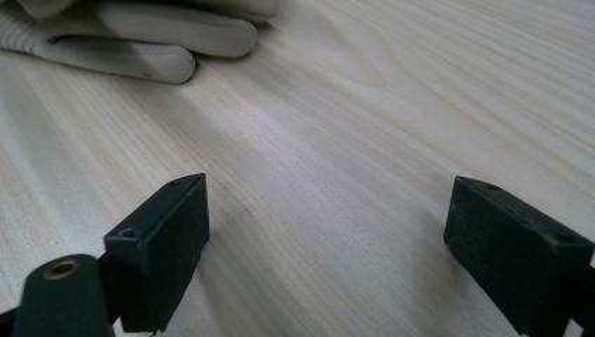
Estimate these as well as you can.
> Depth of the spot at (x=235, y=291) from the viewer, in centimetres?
9.6 cm from the camera.
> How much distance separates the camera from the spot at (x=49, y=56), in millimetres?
141 mm.
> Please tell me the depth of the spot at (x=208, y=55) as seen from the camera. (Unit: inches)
Roughly 5.8 in from the viewpoint.
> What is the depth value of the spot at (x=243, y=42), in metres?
Maybe 0.139 m.
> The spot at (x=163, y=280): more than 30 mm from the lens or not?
Yes.
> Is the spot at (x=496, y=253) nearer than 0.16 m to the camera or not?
Yes.
